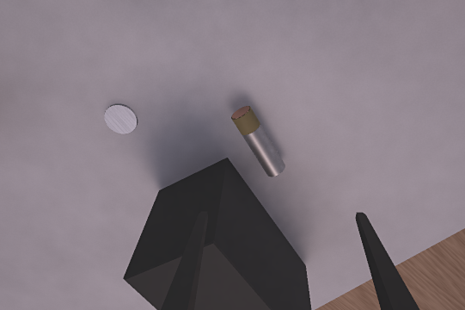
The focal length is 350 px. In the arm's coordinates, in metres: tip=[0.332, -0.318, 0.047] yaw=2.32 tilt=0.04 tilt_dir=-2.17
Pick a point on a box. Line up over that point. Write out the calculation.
Box: pixel (234, 263)
Where the gripper would land: (275, 126)
Error right in the image ~ -0.023 m
Error up in the image ~ -0.041 m
Image right, in the arm's axes = (cos(yaw), sin(yaw)) = (cos(2.32), sin(2.32)) = (-0.681, 0.732)
Image up, in the arm's axes = (-sin(yaw), cos(yaw)) = (-0.732, -0.681)
Move = error right * image right + error up * image up = -0.023 * (-0.681, 0.732) + (-0.041) * (-0.732, -0.681) = (0.046, 0.011) m
New position = tip + move = (0.332, -0.318) + (0.046, 0.011) = (0.378, -0.307) m
Distance to move = sqrt(0.046**2 + 0.011**2) = 0.047 m
Lined up to begin with (within 0.02 m)? 0.047 >= 0.02, so no
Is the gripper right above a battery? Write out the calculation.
Battery: pixel (258, 140)
Where the gripper would land: (275, 126)
Error right in the image ~ -0.012 m
Error up in the image ~ -0.003 m
Image right, in the arm's axes = (cos(yaw), sin(yaw)) = (cos(2.32), sin(2.32)) = (-0.681, 0.732)
Image up, in the arm's axes = (-sin(yaw), cos(yaw)) = (-0.732, -0.681)
Move = error right * image right + error up * image up = -0.012 * (-0.681, 0.732) + (-0.003) * (-0.732, -0.681) = (0.010, -0.007) m
New position = tip + move = (0.332, -0.318) + (0.010, -0.007) = (0.342, -0.325) m
Distance to move = sqrt(0.010**2 + (-0.007)**2) = 0.012 m
Lined up (within 0.02 m)? 0.012 < 0.02, so yes
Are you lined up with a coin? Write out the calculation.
Coin: pixel (120, 118)
Where the gripper would land: (275, 126)
Error right in the image ~ -0.103 m
Error up in the image ~ 0.007 m
Image right, in the arm's axes = (cos(yaw), sin(yaw)) = (cos(2.32), sin(2.32)) = (-0.681, 0.732)
Image up, in the arm's axes = (-sin(yaw), cos(yaw)) = (-0.732, -0.681)
Move = error right * image right + error up * image up = -0.103 * (-0.681, 0.732) + 0.007 * (-0.732, -0.681) = (0.065, -0.080) m
New position = tip + move = (0.332, -0.318) + (0.065, -0.080) = (0.397, -0.398) m
Distance to move = sqrt(0.065**2 + (-0.080)**2) = 0.103 m
Lined up (within 0.02 m)? 0.103 >= 0.02, so no
